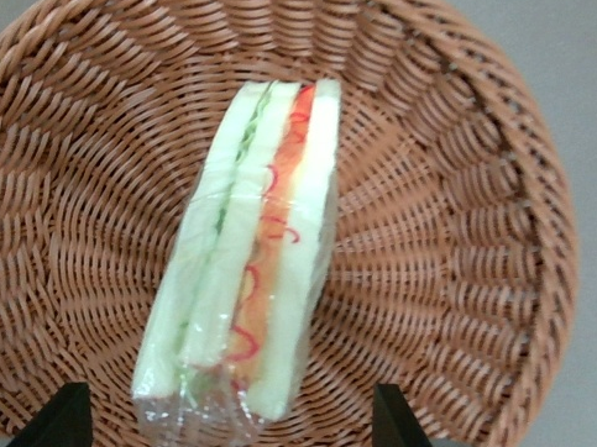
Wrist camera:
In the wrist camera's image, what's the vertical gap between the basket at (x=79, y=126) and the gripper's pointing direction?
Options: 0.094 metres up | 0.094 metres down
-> 0.094 metres up
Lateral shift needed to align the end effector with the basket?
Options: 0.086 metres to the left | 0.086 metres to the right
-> 0.086 metres to the left
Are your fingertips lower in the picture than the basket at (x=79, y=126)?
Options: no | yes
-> yes
